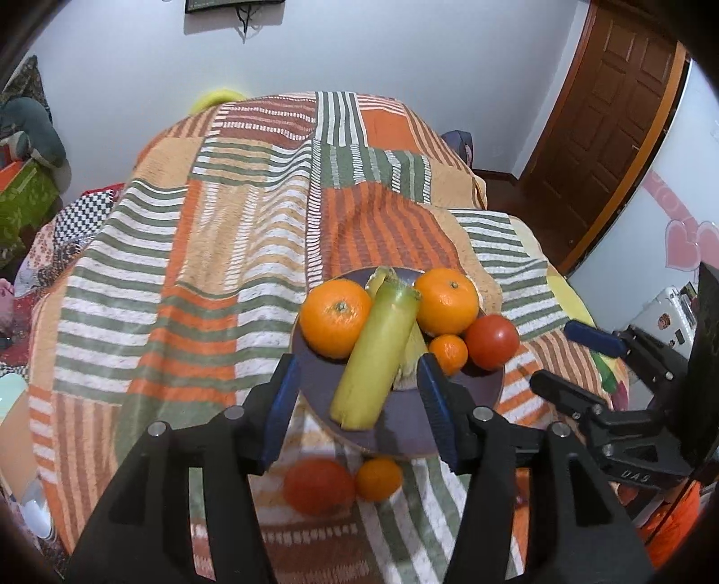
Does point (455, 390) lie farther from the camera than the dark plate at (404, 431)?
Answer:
No
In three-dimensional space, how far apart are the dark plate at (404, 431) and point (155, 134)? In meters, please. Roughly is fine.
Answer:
1.39 meters
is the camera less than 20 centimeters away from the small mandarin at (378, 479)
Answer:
Yes
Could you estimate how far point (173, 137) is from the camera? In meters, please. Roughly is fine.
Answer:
0.33 meters
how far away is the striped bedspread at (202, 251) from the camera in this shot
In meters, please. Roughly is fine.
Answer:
0.26 meters
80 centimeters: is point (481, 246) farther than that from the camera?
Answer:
No
